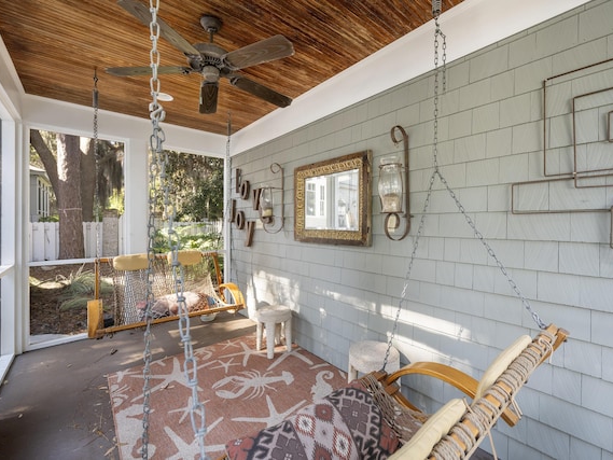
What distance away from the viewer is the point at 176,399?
2537mm

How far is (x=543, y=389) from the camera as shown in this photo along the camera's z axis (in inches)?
65.2

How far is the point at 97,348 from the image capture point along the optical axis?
359cm

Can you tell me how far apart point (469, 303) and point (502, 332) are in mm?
247

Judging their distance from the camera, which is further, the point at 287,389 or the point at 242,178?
the point at 242,178

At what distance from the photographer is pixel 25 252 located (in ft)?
11.4

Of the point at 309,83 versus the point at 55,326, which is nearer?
the point at 309,83

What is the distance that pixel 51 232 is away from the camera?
13.3 feet

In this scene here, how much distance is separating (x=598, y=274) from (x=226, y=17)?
2782 mm

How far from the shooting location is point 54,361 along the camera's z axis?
3.26 meters

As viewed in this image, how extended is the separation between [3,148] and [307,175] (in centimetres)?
324

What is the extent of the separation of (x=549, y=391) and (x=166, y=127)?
508 cm

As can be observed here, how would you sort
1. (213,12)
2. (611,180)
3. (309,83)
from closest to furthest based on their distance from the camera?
(611,180) → (213,12) → (309,83)

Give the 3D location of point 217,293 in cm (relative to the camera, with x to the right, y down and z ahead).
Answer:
(-123, 88, 416)

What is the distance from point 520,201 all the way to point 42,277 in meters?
5.55

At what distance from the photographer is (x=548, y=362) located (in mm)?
1643

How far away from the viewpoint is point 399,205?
2.25m

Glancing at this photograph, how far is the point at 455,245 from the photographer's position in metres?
2.06

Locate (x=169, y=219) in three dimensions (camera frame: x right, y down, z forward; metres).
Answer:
(-0.42, -0.03, 0.93)

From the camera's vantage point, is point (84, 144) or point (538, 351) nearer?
point (538, 351)

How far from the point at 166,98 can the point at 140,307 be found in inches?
93.2

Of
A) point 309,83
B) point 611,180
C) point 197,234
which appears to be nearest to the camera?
point 611,180

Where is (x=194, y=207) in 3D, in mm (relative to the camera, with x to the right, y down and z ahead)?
(-2513, -511, 6808)
